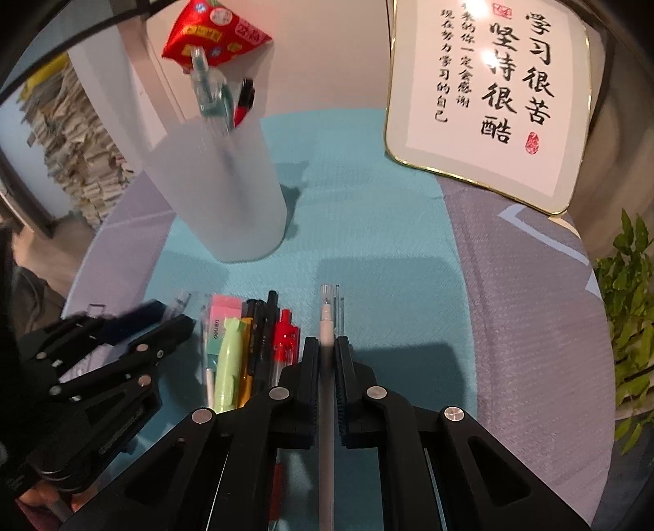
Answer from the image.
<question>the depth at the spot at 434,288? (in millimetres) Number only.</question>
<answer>148</answer>
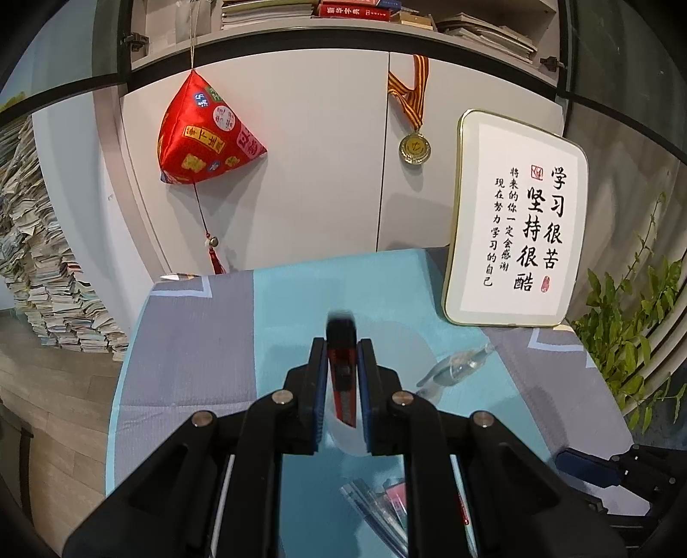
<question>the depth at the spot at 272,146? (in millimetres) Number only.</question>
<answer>425</answer>
